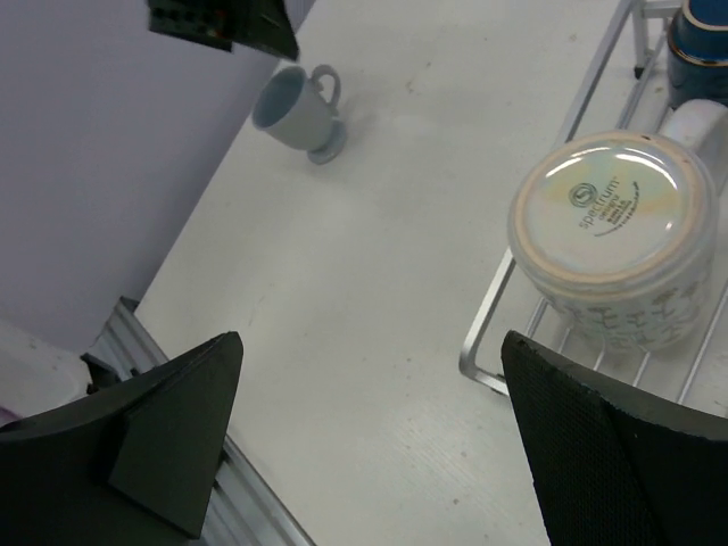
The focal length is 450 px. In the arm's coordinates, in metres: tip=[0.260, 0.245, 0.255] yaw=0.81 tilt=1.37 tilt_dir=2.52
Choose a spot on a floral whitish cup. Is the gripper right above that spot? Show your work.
Floral whitish cup: at (612, 218)
Where the gripper would land: (555, 422)
Offset right in the picture ≈ 0.076 m
Offset up in the picture ≈ 0.061 m
Picture right, in the arm's axes = (cos(yaw), sin(yaw)) = (cos(0.81), sin(0.81)) = (0.689, 0.724)
Picture up, in the arm's axes = (-sin(yaw), cos(yaw)) = (-0.724, 0.689)
Move = offset right × picture right + offset up × picture up = 0.076 × (0.689, 0.724) + 0.061 × (-0.724, 0.689) = (0.008, 0.097) m
Target = tip + move = (0.260, 0.245) + (0.008, 0.097) = (0.268, 0.342) m
Distance to move = √(0.008² + 0.097²) = 0.097 m
Lined up (within 0.02 m)? 0.097 ≥ 0.02, so no
